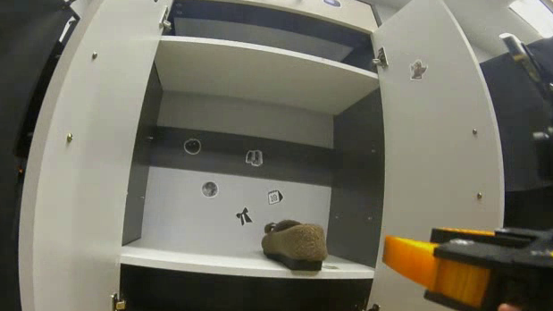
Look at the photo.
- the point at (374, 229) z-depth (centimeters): 53.1
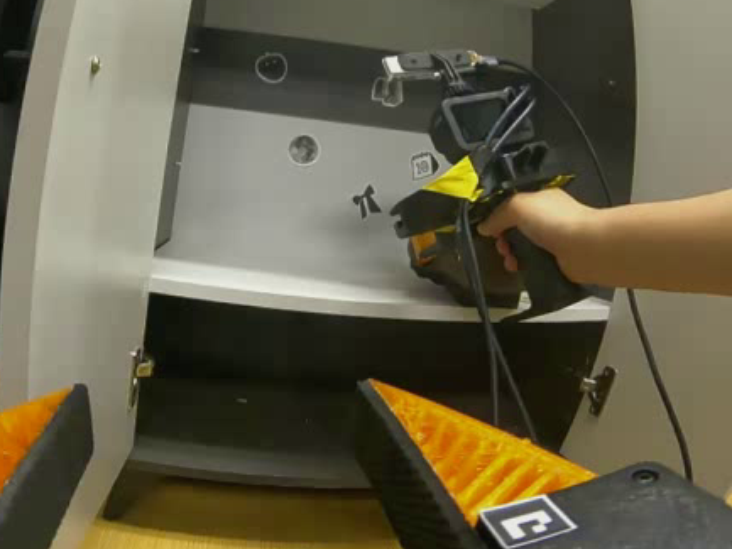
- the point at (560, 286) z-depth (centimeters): 38.3
